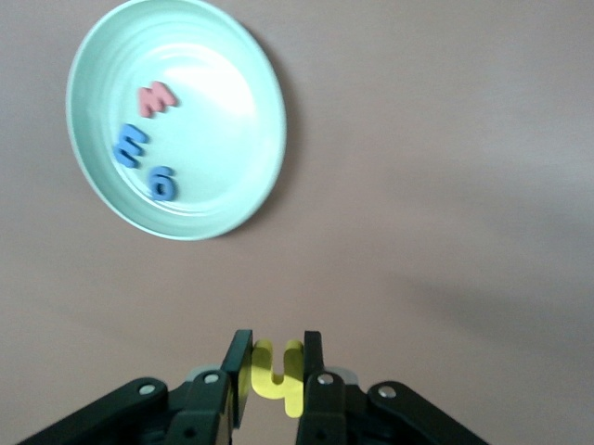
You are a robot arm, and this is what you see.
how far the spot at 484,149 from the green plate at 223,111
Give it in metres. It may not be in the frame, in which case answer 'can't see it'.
Approximately 0.218 meters.
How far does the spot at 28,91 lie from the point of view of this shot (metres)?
Roughly 0.348 meters from the viewpoint.
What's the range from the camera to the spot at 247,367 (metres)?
I'd estimate 0.146 meters.
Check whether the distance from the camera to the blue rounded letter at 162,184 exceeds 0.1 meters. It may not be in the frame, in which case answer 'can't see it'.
Yep
